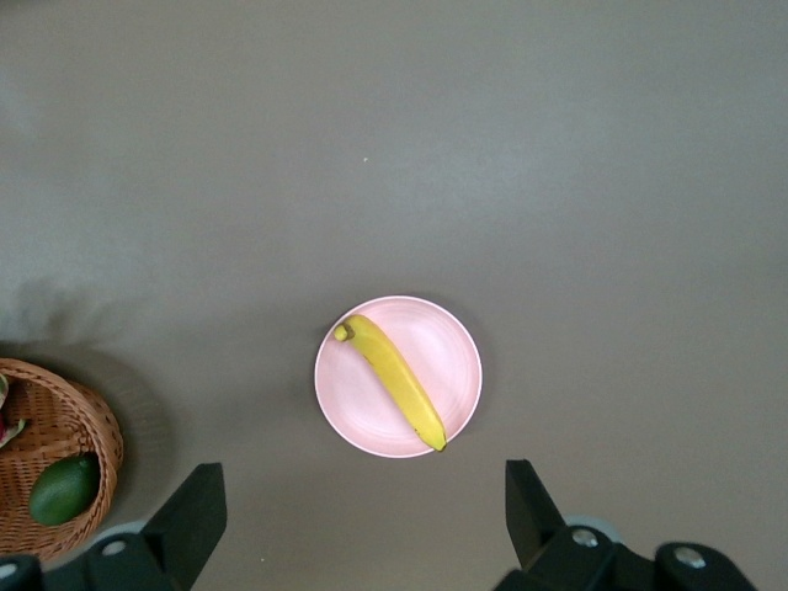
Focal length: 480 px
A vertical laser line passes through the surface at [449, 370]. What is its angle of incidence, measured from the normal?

10 degrees.

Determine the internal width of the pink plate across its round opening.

18.0 centimeters.

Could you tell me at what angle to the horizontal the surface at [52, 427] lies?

3 degrees.

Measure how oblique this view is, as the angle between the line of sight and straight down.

7 degrees.

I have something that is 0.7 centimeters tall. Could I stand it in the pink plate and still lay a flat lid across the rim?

Yep.

